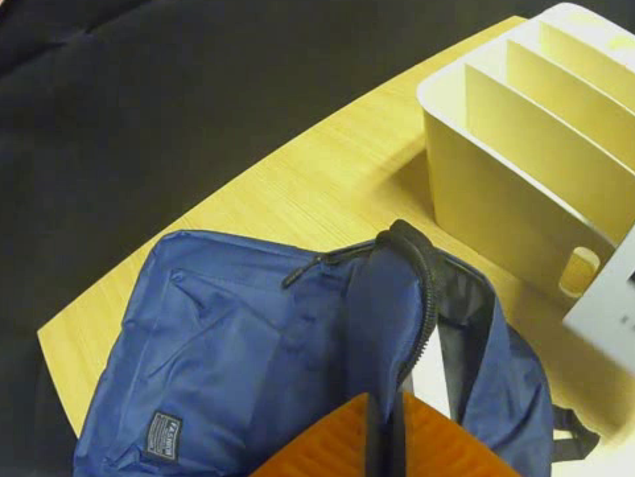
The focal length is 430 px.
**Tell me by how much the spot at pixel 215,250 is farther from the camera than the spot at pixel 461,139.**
5.7 centimeters.

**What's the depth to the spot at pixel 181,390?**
30.4 centimeters.

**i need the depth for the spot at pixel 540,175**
37.4 centimeters.

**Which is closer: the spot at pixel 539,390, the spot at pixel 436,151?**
The spot at pixel 539,390.

